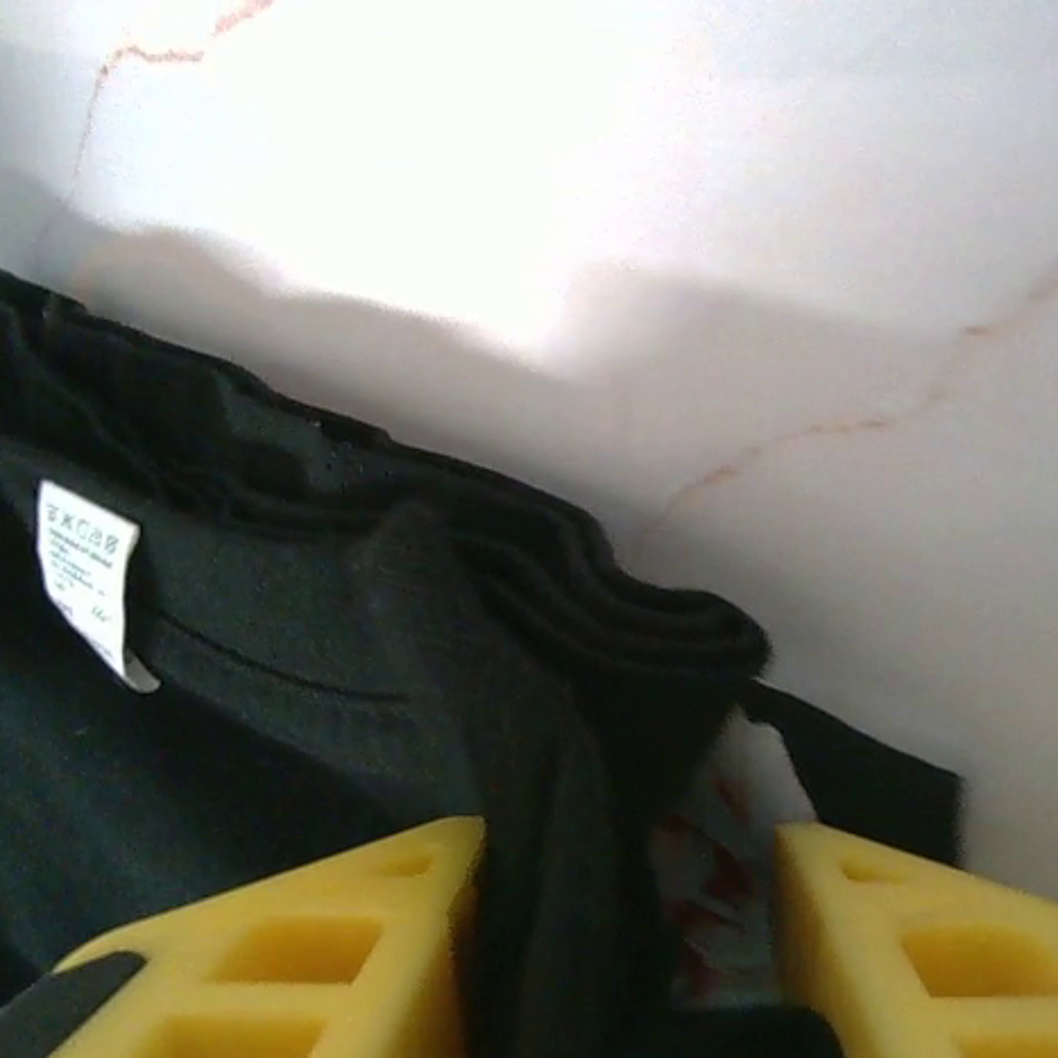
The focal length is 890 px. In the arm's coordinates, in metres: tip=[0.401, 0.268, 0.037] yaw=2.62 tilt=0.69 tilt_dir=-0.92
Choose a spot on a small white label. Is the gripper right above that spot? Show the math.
Small white label: at (91, 572)
Where the gripper would land: (638, 862)
Offset right in the picture ≈ -0.093 m
Offset up in the picture ≈ 0.019 m
Picture right, in the arm's axes = (cos(yaw), sin(yaw)) = (cos(2.62), sin(2.62)) = (-0.867, 0.498)
Picture up, in the arm's axes = (-sin(yaw), cos(yaw)) = (-0.498, -0.867)
Move = offset right · picture right + offset up · picture up = -0.093 · (-0.867, 0.498) + 0.019 · (-0.498, -0.867) = (0.071, -0.063) m
New position = tip + move = (0.401, 0.268) + (0.071, -0.063) = (0.472, 0.205) m
Length of the move = √(0.071² + (-0.063)²) = 0.095 m
Lined up (within 0.02 m)? 0.095 ≥ 0.02, so no
